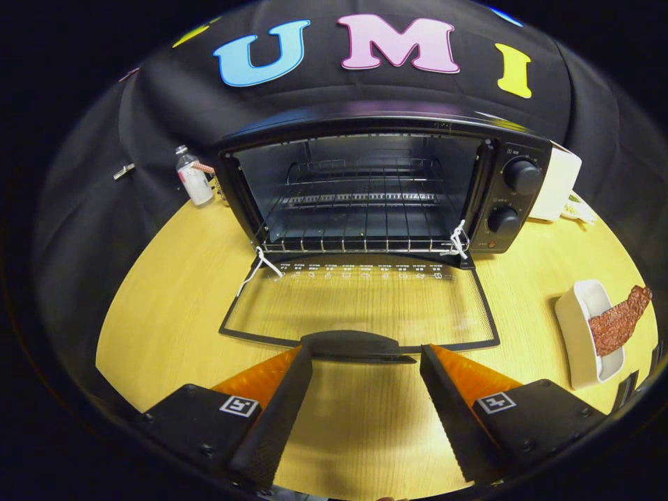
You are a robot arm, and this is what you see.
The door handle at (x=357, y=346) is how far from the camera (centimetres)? approx. 20.0 cm
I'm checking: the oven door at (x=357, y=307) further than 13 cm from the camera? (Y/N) Y
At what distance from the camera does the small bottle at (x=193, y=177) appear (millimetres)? approx. 444 mm
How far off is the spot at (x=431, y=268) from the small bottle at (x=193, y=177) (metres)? approx. 0.544 m
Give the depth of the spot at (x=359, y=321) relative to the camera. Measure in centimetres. approx. 22.5 cm
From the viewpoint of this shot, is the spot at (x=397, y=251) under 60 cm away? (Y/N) Y
